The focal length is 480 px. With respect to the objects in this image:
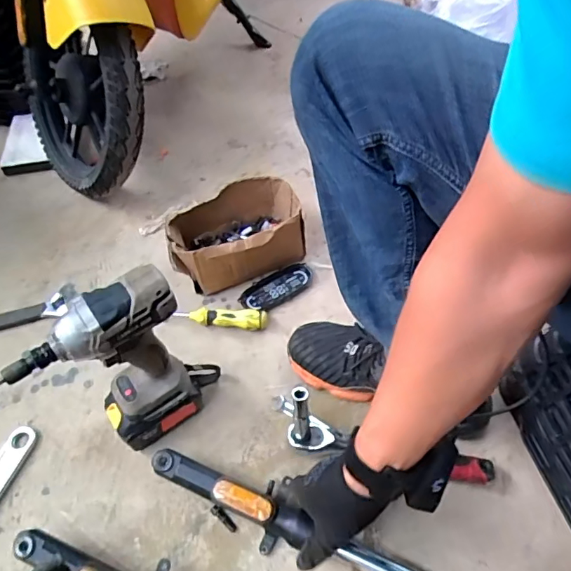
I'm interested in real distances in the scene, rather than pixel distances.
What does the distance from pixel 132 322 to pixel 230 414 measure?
241mm

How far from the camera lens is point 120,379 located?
594 millimetres

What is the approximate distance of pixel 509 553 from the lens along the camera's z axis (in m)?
0.54

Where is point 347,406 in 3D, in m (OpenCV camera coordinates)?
(0.084, 0.164, 0.648)

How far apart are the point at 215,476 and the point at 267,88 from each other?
1011 millimetres

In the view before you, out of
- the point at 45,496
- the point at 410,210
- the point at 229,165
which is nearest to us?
the point at 410,210

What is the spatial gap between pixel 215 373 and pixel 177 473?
0.522 ft

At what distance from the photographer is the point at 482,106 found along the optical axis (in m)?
0.38

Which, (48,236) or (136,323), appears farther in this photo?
(48,236)

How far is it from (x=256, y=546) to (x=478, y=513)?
0.26 metres

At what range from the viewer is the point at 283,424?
0.64 m

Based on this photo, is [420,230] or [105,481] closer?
[420,230]

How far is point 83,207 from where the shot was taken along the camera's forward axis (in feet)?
3.07

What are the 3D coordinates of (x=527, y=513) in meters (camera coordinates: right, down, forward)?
(0.282, 0.266, 0.561)

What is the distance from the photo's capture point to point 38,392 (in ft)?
2.26

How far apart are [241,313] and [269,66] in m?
0.91

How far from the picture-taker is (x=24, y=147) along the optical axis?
39.77 inches

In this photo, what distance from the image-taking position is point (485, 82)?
37.3cm

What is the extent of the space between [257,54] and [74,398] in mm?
1112

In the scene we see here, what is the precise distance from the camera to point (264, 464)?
0.61m

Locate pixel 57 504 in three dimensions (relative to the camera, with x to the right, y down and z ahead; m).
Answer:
(-0.285, 0.274, 0.588)

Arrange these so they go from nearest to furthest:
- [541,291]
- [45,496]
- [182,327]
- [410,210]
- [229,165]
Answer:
[541,291] → [410,210] → [45,496] → [182,327] → [229,165]

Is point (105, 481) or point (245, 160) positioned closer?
point (105, 481)
